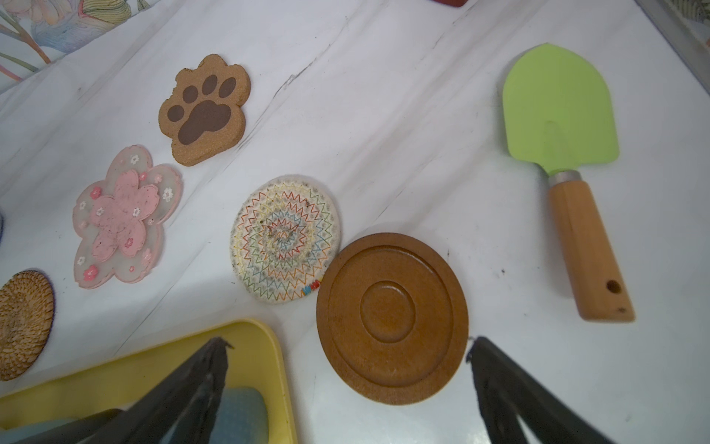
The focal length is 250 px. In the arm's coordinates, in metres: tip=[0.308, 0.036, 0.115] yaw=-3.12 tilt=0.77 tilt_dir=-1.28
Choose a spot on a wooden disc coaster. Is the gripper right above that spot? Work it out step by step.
Wooden disc coaster: at (391, 316)
Where the gripper would land: (376, 316)
Offset right in the picture ≈ 0.012 m
Offset up in the picture ≈ 0.000 m
Picture right, in the arm's axes = (cos(yaw), sin(yaw)) = (cos(-3.12), sin(-3.12)) = (-1.000, -0.022)
Picture up, in the arm's axes = (-sin(yaw), cos(yaw)) = (0.022, -1.000)
Move = offset right × picture right + offset up × picture up = 0.012 × (-1.000, -0.022) + 0.000 × (0.022, -1.000) = (-0.012, 0.000) m
New position = tip + move = (0.308, 0.036) + (-0.012, 0.000) = (0.296, 0.036) m
Length of the move = √((-0.012)² + 0.000²) = 0.012 m
Lined up (within 0.02 m)? 0.012 < 0.02, so yes
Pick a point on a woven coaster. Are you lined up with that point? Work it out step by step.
Woven coaster: at (284, 238)
Where the gripper would land: (376, 316)
Offset right in the picture ≈ -0.078 m
Offset up in the picture ≈ 0.059 m
Picture right, in the arm's axes = (cos(yaw), sin(yaw)) = (cos(-3.12), sin(-3.12)) = (-1.000, -0.022)
Picture up, in the arm's axes = (-sin(yaw), cos(yaw)) = (0.022, -1.000)
Move = offset right × picture right + offset up × picture up = -0.078 × (-1.000, -0.022) + 0.059 × (0.022, -1.000) = (0.079, -0.057) m
New position = tip + move = (0.308, 0.036) + (0.079, -0.057) = (0.387, -0.021) m
Length of the move = √(0.079² + (-0.057)²) = 0.097 m
Lined up (within 0.02 m)? 0.097 ≥ 0.02, so no
